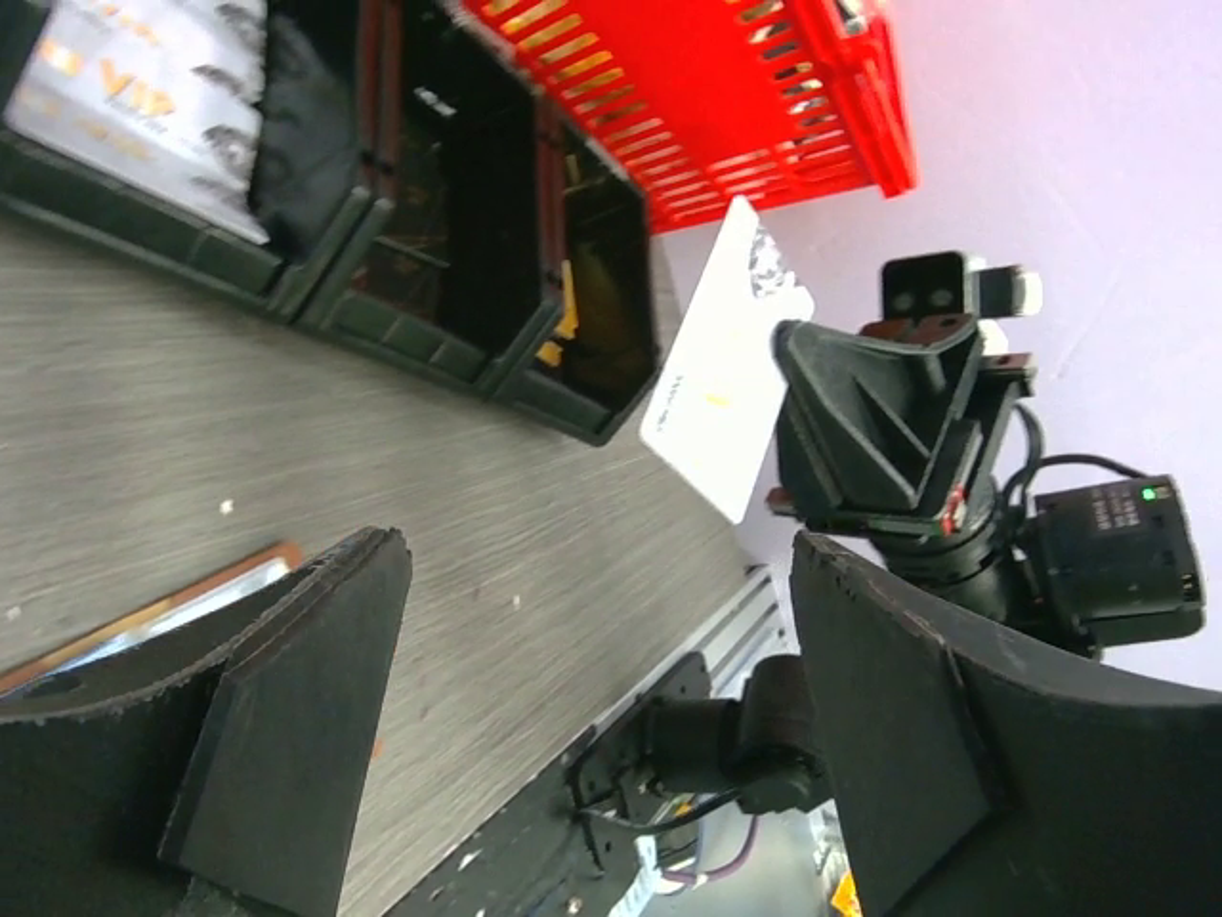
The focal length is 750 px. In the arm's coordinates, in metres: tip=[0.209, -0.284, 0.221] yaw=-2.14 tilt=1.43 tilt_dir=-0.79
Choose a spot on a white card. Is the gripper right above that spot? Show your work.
White card: at (715, 405)
Spot straight below the gripper: (86, 658)
Error right in the image ≈ 0.054 m
Error up in the image ≈ 0.057 m
Image right, in the arm's axes = (cos(yaw), sin(yaw)) = (cos(-2.14), sin(-2.14)) = (-0.539, -0.842)
Image up, in the arm's axes = (-sin(yaw), cos(yaw)) = (0.842, -0.539)
Move = error right · image right + error up · image up = 0.054 · (-0.539, -0.842) + 0.057 · (0.842, -0.539) = (0.019, -0.076) m
Target = tip + move = (0.209, -0.284) + (0.019, -0.076) = (0.228, -0.360) m
Length of the move = √(0.019² + (-0.076)²) = 0.078 m
Lined up (within 0.02 m)? 0.078 ≥ 0.02, so no
